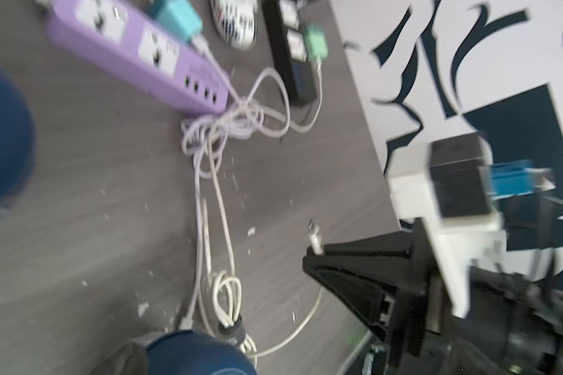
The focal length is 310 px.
(1) How far is the purple power strip seen at <96, 25> from the fingertips, broken down into sideways, up-down and forward-back? (in m) A rough figure will do. Answer in JSON. Use signs: + is right and up and forward.
Solution: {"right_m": -0.16, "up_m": 0.08, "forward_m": 0.22}
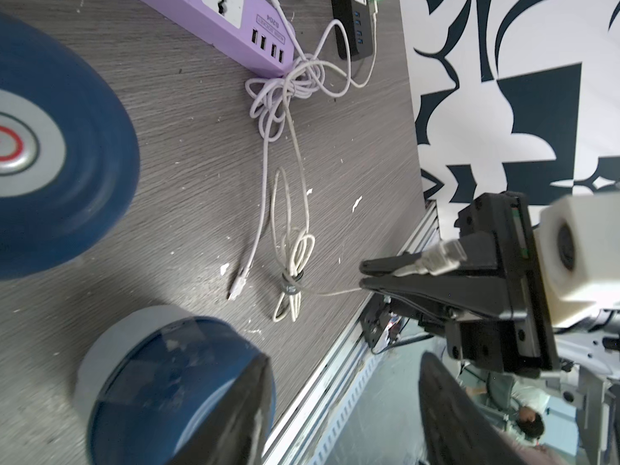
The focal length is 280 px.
(2) How far is the purple power strip seen at <224, 15> from the fingertips, broken down into sideways, up-down and forward-back? (in m) A rough figure will do. Answer in JSON. Count right and up and forward as positive.
Solution: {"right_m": -0.09, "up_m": 0.12, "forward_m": 0.20}
